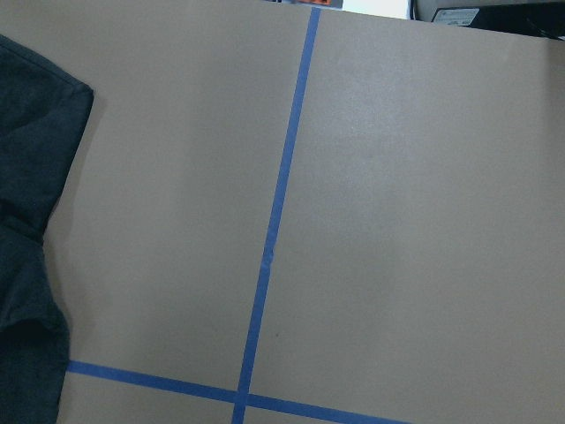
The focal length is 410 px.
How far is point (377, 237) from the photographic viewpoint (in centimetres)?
38.2

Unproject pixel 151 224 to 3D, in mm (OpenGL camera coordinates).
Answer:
(-126, -14, -390)

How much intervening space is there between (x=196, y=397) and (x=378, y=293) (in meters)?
0.184

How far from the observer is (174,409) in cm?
35.0

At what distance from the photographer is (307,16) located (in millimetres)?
440

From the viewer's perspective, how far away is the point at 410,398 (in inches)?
13.74

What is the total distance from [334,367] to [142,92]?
12.93 inches

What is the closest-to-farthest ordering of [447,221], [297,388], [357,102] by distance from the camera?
[297,388] < [447,221] < [357,102]

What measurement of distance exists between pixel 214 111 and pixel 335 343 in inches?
9.95

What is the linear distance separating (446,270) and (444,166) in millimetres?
101

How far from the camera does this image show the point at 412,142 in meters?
0.404

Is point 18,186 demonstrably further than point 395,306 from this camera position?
Yes

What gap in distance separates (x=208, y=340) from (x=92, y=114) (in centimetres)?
25.7

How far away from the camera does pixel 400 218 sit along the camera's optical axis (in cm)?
38.6

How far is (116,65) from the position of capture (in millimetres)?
432

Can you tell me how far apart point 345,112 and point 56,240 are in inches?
12.13

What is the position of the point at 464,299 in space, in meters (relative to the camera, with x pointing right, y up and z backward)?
(0.163, -0.080, -0.368)

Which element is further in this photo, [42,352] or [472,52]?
[472,52]

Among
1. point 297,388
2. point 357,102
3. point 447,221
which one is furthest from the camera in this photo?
point 357,102

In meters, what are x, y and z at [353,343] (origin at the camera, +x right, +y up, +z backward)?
(0.062, -0.117, -0.360)

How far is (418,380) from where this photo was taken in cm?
35.2

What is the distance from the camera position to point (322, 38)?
43.4 cm
